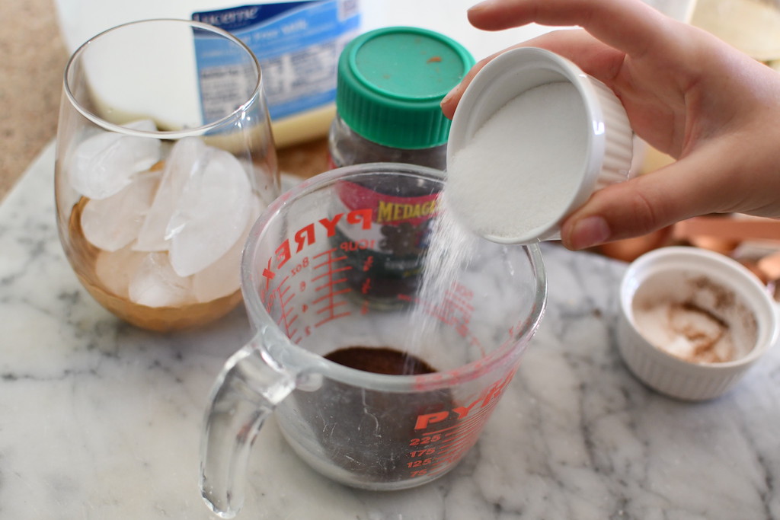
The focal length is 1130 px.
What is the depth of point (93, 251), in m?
0.459
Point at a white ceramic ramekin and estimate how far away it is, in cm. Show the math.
Pixel: (596, 127)
Opposite edges: (478, 72), (618, 182)
Size in the image = sqrt((618 - 478)**2 + (182 - 72)**2) = 178 px
True size ~ 6.0 cm
Depth = focal length * true size / size in the image = 1130 * 6.0 / 178 = 38.1 cm
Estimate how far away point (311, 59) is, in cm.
54.2
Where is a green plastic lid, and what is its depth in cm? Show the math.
Pixel: (400, 85)
Opposite edges: (346, 122), (459, 44)
Size in the image = sqrt((459 - 346)**2 + (122 - 44)**2) = 137 px
True size ~ 5.6 cm
Depth = focal length * true size / size in the image = 1130 * 5.6 / 137 = 46.2 cm
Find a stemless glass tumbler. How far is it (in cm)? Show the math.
Pixel: (162, 169)
Opposite edges: (158, 328), (167, 20)
Size in the image = sqrt((167 - 158)**2 + (328 - 20)**2) = 308 px
True size ~ 12.5 cm
Depth = focal length * true size / size in the image = 1130 * 12.5 / 308 = 45.9 cm
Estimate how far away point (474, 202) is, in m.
0.411
